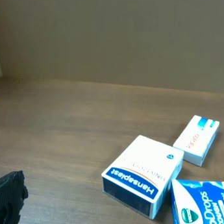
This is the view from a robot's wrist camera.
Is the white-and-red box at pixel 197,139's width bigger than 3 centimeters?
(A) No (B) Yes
(B)
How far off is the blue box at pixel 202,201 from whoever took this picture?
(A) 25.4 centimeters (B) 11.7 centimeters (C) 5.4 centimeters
(A)
